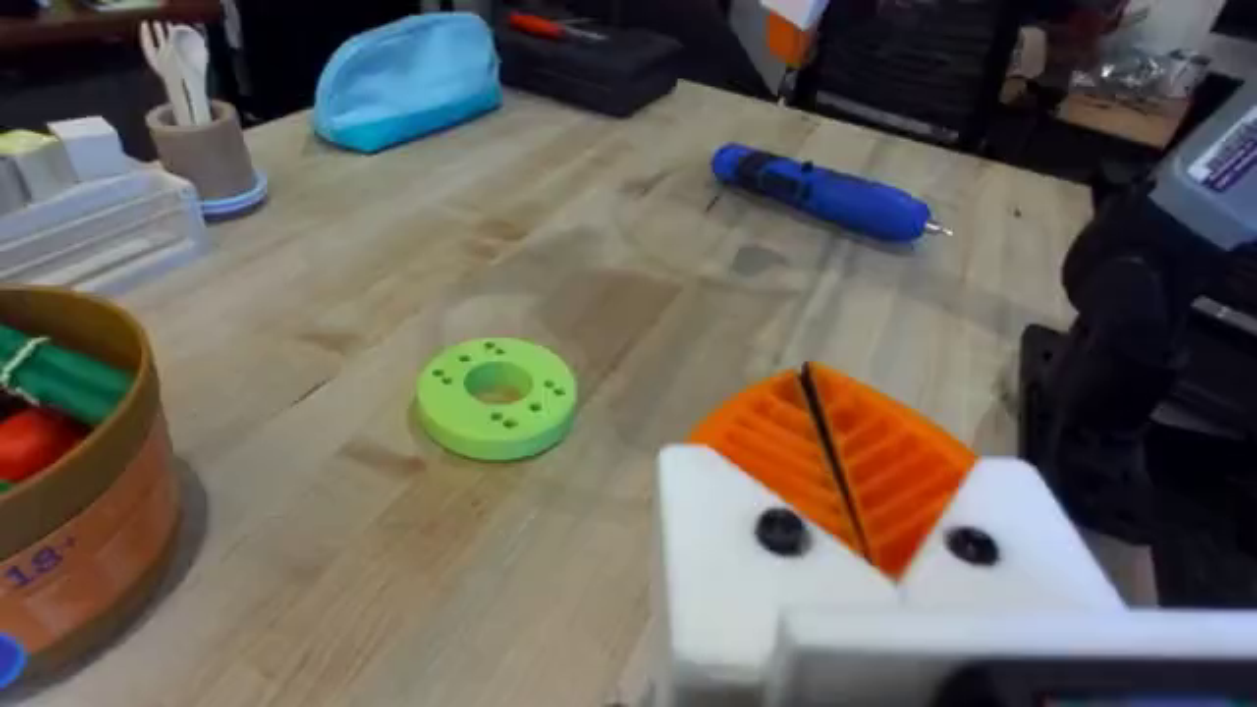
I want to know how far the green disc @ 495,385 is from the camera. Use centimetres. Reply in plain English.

From the lens, the green disc @ 495,385 is about 42.0 cm away.

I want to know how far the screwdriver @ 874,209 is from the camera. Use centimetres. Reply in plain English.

From the lens, the screwdriver @ 874,209 is about 63.0 cm away.

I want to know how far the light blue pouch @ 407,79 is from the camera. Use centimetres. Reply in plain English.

From the lens, the light blue pouch @ 407,79 is about 68.2 cm away.

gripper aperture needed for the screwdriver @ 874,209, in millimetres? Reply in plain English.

The screwdriver @ 874,209 is approximately 43 mm in width.

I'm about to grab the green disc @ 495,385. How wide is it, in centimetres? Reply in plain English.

The breadth of the green disc @ 495,385 is about 8.4 cm.

